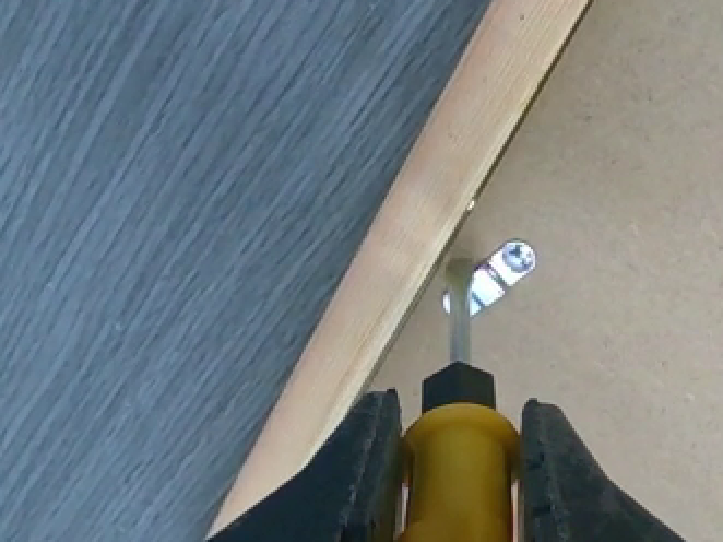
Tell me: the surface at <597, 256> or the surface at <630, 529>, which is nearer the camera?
The surface at <630, 529>.
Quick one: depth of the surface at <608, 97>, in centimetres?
17.9 cm.
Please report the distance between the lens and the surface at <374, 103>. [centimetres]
20.1 cm.
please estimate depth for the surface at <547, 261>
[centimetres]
19.6 cm.
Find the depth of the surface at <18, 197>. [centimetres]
23.6 cm.
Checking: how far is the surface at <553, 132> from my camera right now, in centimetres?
18.4 cm.
